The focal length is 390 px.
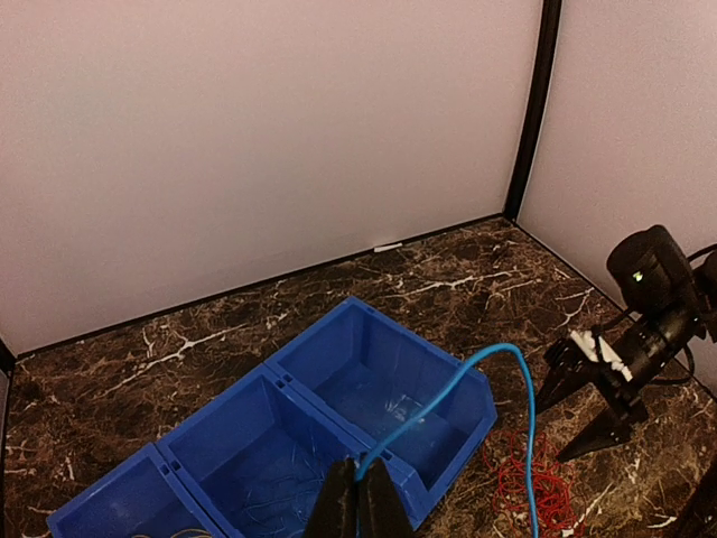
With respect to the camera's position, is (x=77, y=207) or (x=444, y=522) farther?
(x=77, y=207)

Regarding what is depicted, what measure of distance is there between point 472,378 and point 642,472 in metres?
0.321

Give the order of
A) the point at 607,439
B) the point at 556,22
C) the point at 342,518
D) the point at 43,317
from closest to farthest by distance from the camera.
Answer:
the point at 342,518 → the point at 607,439 → the point at 43,317 → the point at 556,22

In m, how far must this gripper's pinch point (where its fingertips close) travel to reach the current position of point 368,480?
0.016

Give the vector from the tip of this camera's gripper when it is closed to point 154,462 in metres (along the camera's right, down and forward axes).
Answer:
(-0.191, 0.131, 0.214)

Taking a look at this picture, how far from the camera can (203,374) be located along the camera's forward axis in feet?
1.731

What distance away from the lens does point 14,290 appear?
1.558ft

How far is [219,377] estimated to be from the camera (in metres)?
0.526

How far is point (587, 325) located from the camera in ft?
1.987

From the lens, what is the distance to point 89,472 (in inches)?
15.09

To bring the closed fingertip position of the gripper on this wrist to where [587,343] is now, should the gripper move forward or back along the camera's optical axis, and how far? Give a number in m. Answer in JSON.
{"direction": "forward", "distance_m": 0.194}

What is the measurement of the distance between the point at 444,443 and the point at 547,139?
2.339 feet

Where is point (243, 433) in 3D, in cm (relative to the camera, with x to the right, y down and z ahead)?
(-12.7, 19.6, 42.4)

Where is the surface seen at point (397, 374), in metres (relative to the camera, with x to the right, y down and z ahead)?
(0.064, 0.139, 0.500)

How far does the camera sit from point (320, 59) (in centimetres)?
52.3

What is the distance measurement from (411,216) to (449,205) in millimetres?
107

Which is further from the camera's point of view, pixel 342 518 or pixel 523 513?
pixel 523 513

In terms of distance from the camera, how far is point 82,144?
426mm

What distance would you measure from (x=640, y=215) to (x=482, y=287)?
1.214 feet

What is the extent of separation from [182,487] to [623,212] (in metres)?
0.863

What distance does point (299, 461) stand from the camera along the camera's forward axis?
429 mm

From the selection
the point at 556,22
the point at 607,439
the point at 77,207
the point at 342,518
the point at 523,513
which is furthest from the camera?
the point at 556,22

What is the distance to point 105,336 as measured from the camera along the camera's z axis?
0.569 meters

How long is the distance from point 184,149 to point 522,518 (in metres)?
0.669

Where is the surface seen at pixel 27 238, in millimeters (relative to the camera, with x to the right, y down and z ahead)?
(-498, -50, 448)

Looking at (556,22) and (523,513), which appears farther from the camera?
(556,22)

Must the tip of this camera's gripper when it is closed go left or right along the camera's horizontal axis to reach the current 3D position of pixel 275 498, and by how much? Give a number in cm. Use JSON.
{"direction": "left", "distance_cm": 8.9}
